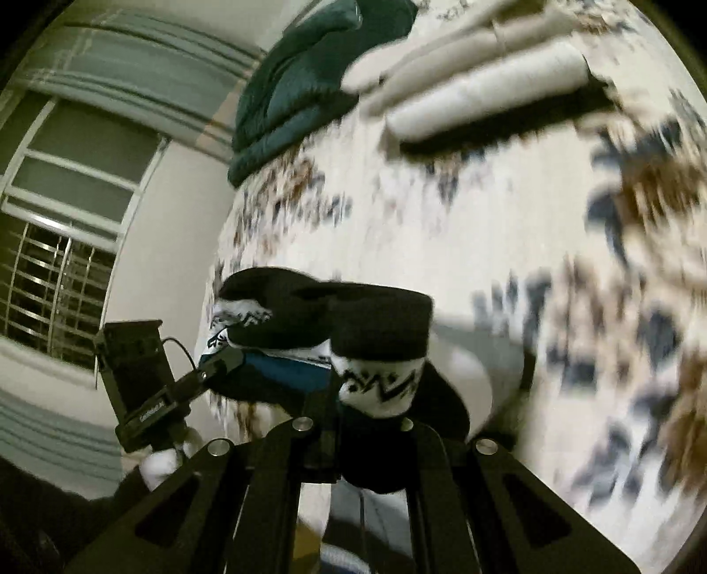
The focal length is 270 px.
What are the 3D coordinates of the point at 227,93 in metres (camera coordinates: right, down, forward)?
(-0.654, -1.064, 1.015)

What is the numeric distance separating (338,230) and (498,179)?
0.24m

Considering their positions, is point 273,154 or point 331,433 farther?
point 273,154

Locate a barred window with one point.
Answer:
(53,273)

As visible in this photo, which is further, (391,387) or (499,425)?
(499,425)

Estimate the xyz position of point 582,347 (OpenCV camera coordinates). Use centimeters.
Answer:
(16.3, 3.6, 14.2)

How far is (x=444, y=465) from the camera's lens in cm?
6.3

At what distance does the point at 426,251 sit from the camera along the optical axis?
275 millimetres

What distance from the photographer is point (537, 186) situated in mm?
193

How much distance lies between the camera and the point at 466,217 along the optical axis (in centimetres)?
24.7

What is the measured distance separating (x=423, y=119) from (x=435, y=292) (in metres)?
0.17

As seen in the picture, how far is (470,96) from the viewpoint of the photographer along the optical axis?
0.586 ft

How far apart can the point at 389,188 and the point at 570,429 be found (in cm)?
33.8

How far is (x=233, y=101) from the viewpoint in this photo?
41.24 inches

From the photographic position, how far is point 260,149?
72.3cm

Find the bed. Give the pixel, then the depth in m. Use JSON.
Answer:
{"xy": [442, 221], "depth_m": 0.268}

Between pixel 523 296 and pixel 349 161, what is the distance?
37.3 cm

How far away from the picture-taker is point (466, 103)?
0.18m

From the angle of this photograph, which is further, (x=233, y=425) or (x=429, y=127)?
(x=233, y=425)
